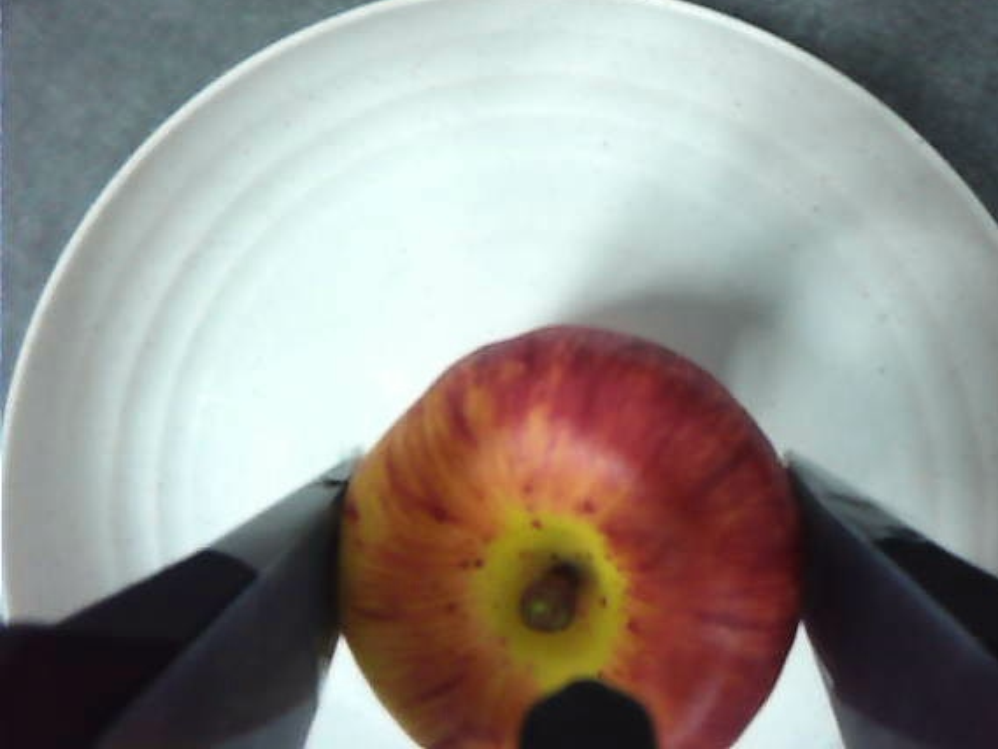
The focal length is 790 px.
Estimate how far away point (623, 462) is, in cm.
9.6
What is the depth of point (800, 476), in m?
0.123
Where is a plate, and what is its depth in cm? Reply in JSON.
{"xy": [446, 171], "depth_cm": 15.8}
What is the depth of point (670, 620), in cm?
9.5
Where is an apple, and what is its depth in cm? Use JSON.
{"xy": [574, 513], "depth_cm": 9.6}
